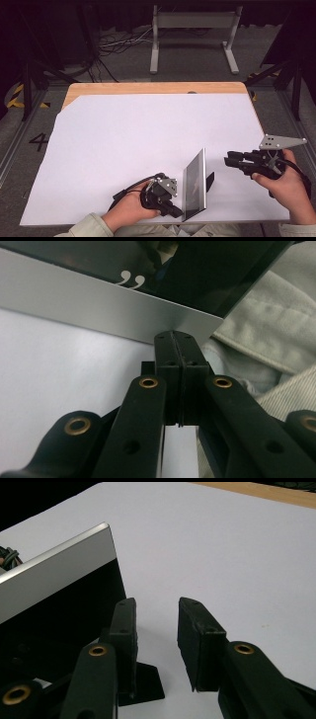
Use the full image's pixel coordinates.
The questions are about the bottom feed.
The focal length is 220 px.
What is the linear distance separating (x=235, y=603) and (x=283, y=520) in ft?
0.657

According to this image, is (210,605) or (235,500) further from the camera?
(235,500)

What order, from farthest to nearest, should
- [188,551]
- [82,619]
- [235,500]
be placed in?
[235,500] > [188,551] > [82,619]

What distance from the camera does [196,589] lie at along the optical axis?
29.4 cm

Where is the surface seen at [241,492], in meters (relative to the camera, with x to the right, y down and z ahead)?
(0.179, -0.233, 0.478)

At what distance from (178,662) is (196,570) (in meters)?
0.144

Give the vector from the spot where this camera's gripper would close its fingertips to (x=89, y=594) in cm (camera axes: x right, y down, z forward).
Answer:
(-5.6, -1.2, 6.2)

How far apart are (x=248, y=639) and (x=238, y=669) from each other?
0.193m

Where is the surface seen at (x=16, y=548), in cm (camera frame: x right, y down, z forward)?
(-30.3, -11.1, 43.1)

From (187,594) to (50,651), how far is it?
18.7cm

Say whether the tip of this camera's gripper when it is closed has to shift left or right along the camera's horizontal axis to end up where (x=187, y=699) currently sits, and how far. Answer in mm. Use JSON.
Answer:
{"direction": "right", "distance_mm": 28}

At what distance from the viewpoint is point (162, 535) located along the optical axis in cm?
38.8

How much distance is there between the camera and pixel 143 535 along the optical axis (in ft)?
1.302

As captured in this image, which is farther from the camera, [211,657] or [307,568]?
[307,568]

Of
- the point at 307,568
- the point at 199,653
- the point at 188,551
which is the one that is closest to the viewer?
the point at 199,653

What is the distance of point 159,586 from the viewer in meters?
0.306

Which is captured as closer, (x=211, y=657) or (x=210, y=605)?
(x=211, y=657)

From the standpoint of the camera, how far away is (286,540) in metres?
0.336

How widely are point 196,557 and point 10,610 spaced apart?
0.265 meters

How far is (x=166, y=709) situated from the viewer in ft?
0.659

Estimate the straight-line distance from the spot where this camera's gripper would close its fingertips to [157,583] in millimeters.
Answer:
200

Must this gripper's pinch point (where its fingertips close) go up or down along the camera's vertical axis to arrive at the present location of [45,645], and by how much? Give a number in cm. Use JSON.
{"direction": "down", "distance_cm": 2.7}

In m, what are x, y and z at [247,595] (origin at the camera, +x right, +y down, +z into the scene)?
(0.110, -0.007, 0.278)

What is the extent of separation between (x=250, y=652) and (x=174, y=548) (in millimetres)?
306

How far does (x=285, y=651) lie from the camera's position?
22.6 cm

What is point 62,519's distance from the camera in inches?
19.22

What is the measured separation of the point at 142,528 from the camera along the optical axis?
414 mm
